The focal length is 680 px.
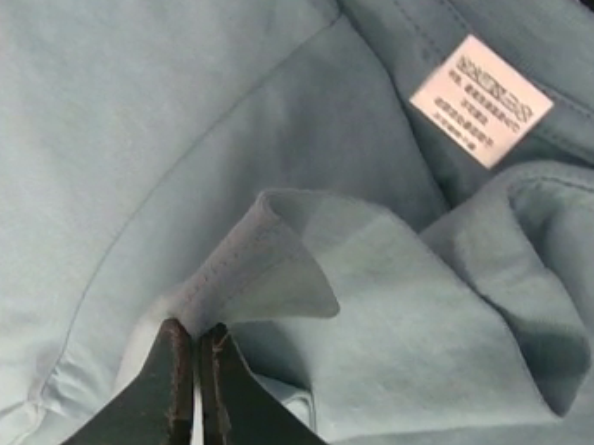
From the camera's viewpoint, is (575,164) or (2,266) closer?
(575,164)

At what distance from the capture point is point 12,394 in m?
0.334

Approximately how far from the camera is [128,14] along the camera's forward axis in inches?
7.52

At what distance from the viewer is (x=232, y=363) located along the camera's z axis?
112 millimetres

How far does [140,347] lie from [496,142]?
0.161 metres

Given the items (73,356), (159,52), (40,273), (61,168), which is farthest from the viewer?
(73,356)

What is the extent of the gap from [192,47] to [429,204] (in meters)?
0.078

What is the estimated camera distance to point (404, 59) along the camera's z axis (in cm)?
17.1

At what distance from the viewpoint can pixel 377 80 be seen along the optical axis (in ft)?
0.579

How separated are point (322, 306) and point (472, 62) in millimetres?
64

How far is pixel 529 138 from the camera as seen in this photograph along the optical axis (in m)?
0.168

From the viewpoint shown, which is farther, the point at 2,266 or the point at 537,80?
the point at 2,266

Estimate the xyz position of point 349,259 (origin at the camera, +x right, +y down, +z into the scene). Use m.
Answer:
(0.013, 0.009, 0.173)

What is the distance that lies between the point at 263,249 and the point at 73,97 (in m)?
0.116

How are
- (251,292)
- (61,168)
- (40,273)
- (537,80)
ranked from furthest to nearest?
(40,273) > (61,168) > (537,80) > (251,292)

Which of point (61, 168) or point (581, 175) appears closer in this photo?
point (581, 175)

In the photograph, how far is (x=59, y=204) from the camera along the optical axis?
0.810 feet

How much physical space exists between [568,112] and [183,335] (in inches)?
4.03

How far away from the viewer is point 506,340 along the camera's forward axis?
0.178m

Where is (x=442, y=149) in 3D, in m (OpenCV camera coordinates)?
(0.037, -0.019, 0.181)

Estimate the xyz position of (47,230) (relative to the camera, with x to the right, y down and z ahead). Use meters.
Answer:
(-0.099, 0.003, 0.258)

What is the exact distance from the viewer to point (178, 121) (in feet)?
0.675

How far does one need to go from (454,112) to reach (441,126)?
0.013 metres
